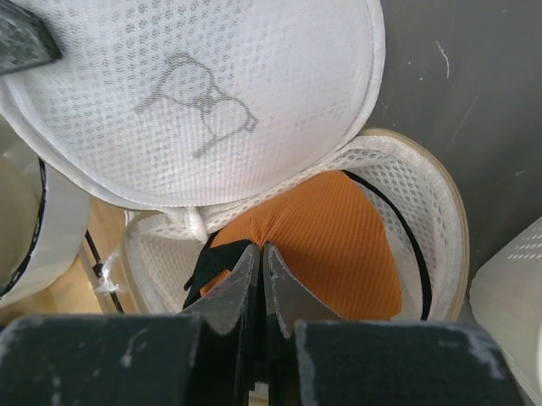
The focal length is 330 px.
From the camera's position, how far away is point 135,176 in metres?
0.166

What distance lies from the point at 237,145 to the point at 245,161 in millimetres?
11

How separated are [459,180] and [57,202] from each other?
32.2cm

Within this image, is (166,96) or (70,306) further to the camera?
(70,306)

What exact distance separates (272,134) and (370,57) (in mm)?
56

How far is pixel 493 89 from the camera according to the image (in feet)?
1.002

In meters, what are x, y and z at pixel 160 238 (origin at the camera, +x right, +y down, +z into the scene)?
(-0.066, 0.020, 0.198)

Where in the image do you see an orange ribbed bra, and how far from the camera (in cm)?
[339,245], 15.2 cm

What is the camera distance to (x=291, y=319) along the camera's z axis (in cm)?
7.2

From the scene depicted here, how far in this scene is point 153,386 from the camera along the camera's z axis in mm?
30

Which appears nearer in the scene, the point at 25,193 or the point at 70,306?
the point at 25,193

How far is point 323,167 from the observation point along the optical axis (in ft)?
0.603

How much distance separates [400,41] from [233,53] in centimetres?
27.6

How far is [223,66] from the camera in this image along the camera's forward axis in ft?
0.451

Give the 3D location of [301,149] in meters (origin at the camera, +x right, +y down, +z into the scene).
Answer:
(0.016, -0.030, 0.175)

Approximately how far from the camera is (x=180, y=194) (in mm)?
181

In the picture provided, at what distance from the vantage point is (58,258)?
20.9 centimetres

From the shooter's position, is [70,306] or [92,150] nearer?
[92,150]
